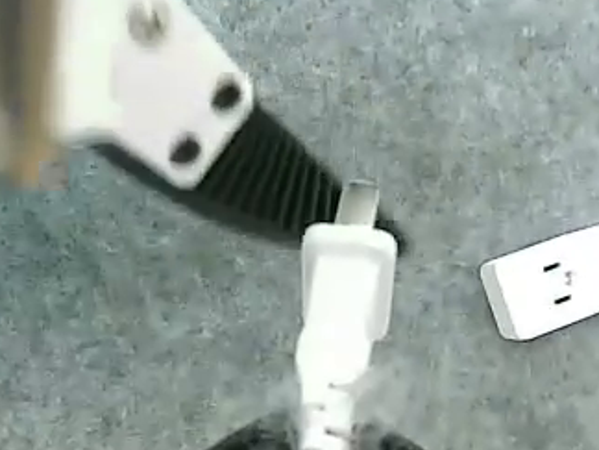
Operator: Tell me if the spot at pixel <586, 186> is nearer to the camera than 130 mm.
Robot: No.
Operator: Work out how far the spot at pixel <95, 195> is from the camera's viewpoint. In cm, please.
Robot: I'd say 28.3 cm.
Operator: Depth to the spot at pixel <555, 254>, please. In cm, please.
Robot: About 28.4 cm from the camera.
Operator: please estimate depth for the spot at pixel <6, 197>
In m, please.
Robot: 0.279 m, roughly.
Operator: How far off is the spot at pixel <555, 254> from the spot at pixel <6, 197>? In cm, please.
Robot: It's about 18.3 cm.
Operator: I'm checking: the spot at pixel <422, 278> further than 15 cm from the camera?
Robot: Yes.
